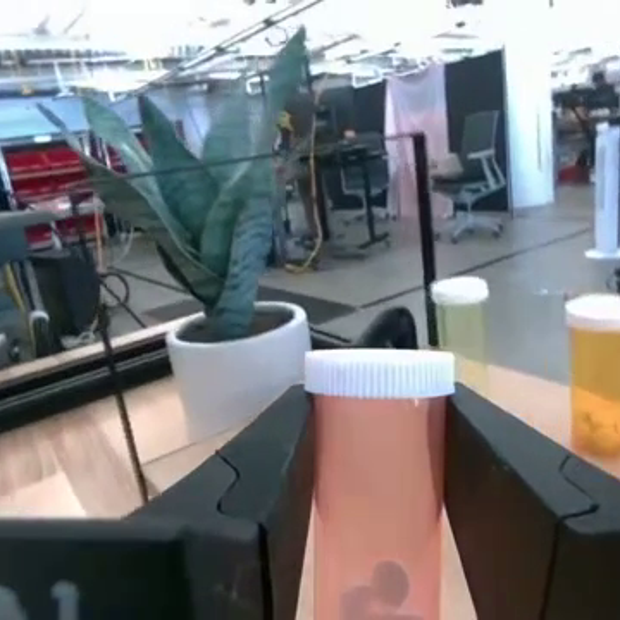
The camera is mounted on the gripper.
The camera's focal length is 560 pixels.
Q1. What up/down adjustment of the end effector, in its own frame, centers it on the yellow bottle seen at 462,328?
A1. 0.047 meters down

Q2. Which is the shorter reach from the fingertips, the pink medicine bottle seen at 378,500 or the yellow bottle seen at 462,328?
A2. the pink medicine bottle

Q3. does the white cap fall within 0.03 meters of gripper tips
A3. yes

